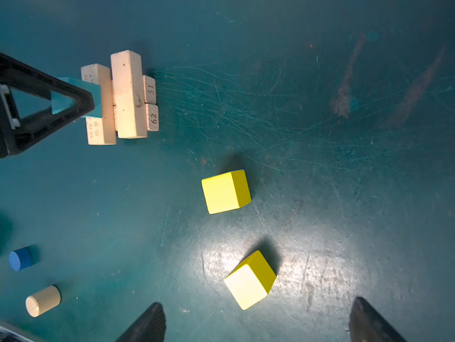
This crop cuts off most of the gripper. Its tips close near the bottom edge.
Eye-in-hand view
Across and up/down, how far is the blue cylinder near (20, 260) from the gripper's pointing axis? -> Move the gripper 35 centimetres left and 17 centimetres down.
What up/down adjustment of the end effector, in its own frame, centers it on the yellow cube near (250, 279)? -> The up/down offset of the yellow cube near (250, 279) from the tool axis, in the end effector's frame, is 7 centimetres down.
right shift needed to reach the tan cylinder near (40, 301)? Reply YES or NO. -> NO.
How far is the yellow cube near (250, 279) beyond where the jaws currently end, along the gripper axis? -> Around 8 centimetres to go.
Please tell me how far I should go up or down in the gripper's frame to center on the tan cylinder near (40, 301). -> The up/down offset of the tan cylinder near (40, 301) from the tool axis, in the gripper's frame, is 20 centimetres down.
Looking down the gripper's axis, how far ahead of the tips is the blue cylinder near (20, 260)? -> I'd say 20 centimetres.
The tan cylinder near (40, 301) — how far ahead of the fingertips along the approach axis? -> 16 centimetres ahead.
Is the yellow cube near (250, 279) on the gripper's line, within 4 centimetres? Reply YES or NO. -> NO.
